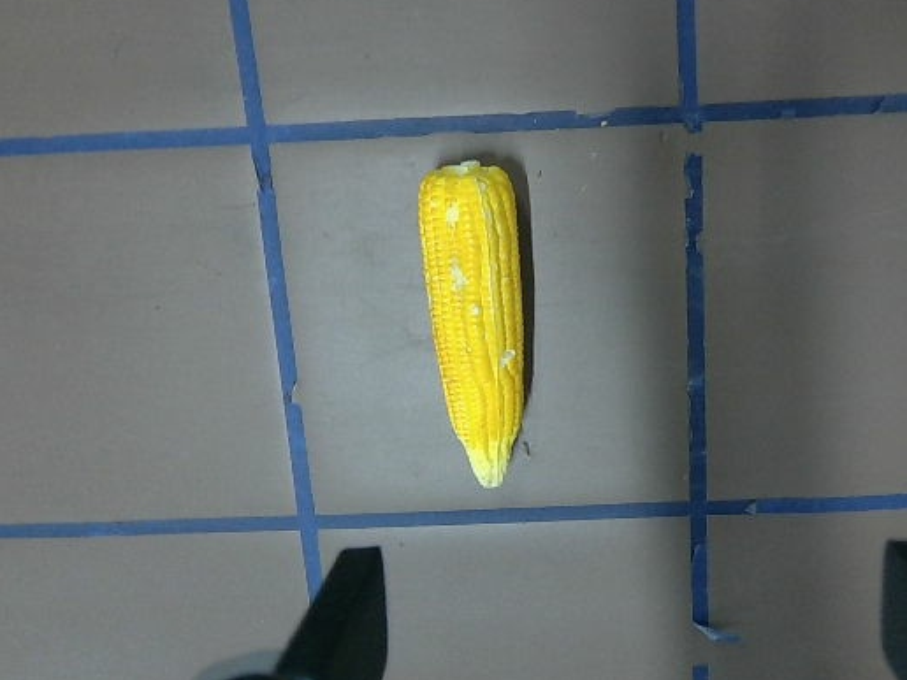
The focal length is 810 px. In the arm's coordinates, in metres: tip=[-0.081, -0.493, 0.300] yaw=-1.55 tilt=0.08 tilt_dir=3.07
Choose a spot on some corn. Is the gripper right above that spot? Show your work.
Corn: pixel (466, 199)
Going straight down, the gripper lands at: (592, 269)
Offset right in the image ≈ -0.064 m
Offset up in the image ≈ 0.046 m
Image right, in the arm's axes = (cos(yaw), sin(yaw)) = (cos(-1.55), sin(-1.55)) = (0.021, -1.000)
Image up, in the arm's axes = (-sin(yaw), cos(yaw)) = (1.000, 0.021)
Move = offset right × image right + offset up × image up = -0.064 × (0.021, -1.000) + 0.046 × (1.000, 0.021) = (0.045, 0.065) m
New position = tip + move = (-0.081, -0.493) + (0.045, 0.065) = (-0.036, -0.428) m
Length of the move = √(0.045² + 0.065²) = 0.079 m
Lined up (within 0.02 m)? 0.079 ≥ 0.02, so no
